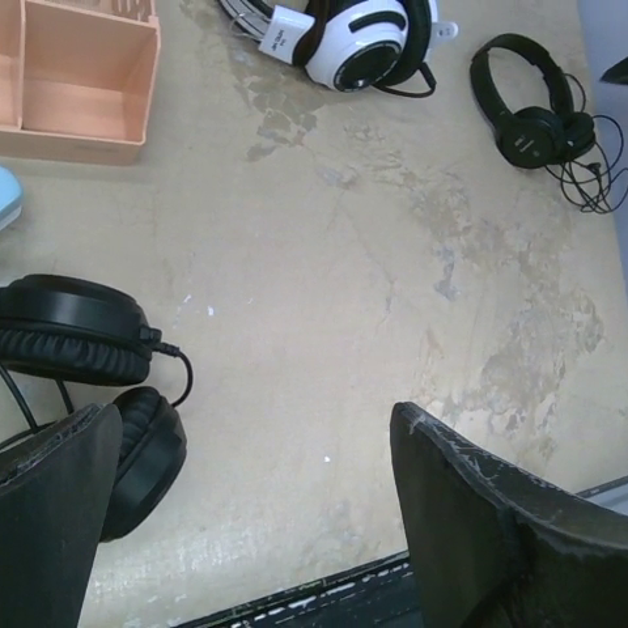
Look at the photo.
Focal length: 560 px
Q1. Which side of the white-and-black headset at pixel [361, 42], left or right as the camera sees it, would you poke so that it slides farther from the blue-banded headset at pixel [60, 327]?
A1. left

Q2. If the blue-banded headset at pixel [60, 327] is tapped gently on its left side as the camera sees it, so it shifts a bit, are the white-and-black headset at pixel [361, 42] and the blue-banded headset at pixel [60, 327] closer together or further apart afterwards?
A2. closer together

